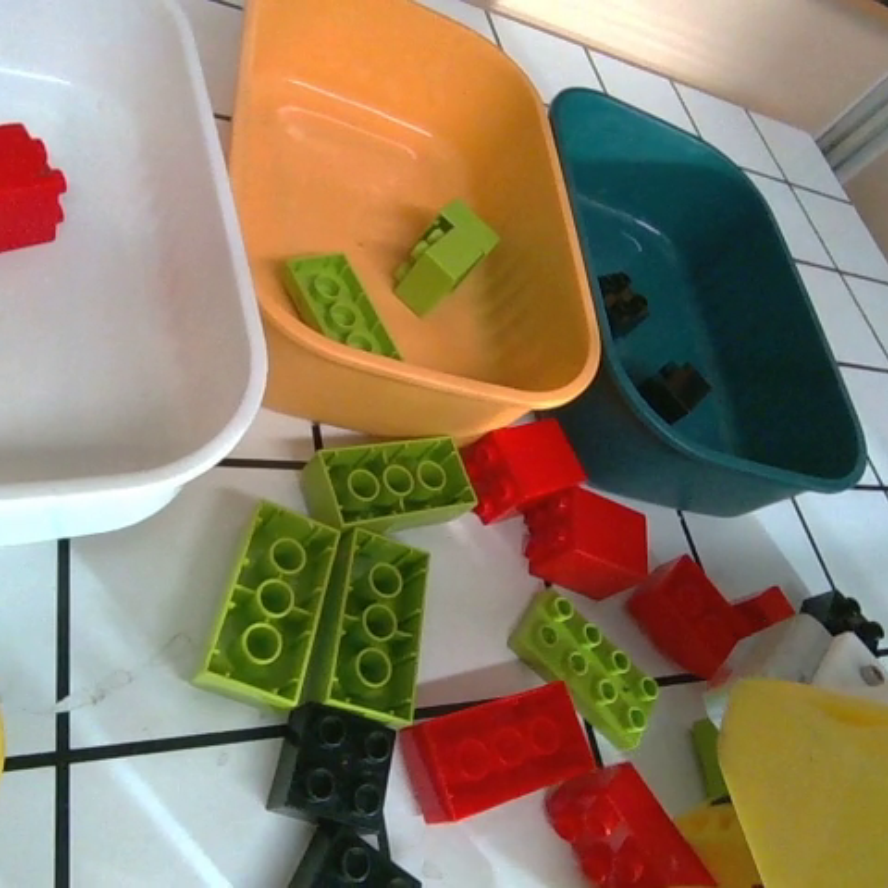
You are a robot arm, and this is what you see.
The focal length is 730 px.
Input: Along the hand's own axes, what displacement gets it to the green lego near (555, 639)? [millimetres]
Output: 81 millimetres to the right, then 126 millimetres down, then 159 millimetres forward.
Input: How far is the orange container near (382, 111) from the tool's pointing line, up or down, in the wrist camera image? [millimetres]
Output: 59 millimetres up.
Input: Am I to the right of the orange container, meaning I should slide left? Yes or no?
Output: No.
